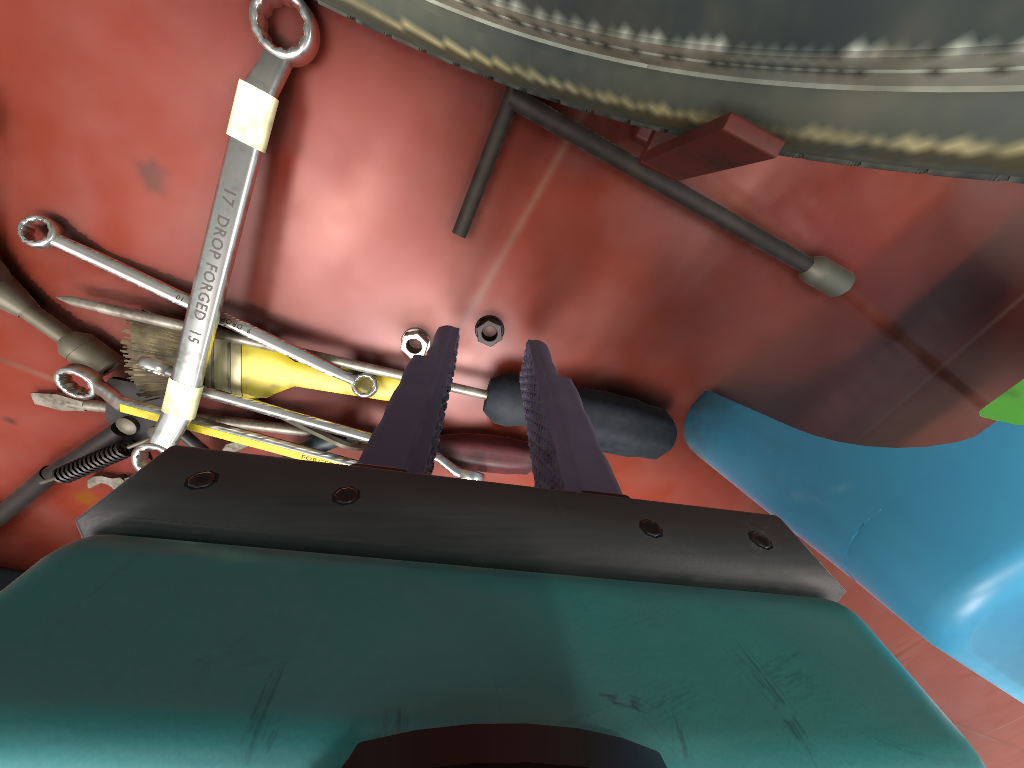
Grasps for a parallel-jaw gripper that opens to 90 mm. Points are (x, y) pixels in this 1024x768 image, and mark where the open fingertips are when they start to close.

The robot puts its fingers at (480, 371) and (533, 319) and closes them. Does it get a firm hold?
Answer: No

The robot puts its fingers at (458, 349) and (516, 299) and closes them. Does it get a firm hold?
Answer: Yes

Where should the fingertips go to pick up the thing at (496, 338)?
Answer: [[458, 328], [519, 329]]

